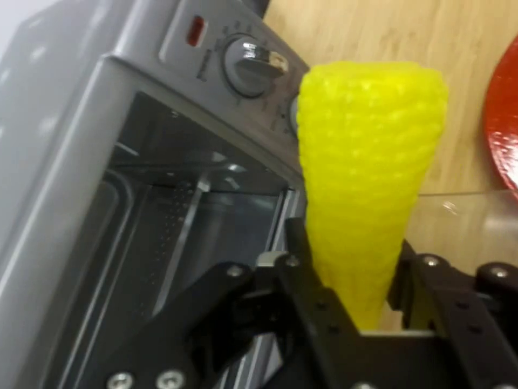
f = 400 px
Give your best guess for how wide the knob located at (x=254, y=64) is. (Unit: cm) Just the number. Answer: 3.7
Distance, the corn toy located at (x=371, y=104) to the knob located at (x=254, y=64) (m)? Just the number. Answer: 0.167
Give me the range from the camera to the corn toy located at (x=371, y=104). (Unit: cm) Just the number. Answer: 10.5
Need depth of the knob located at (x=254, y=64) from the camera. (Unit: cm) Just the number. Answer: 25.6
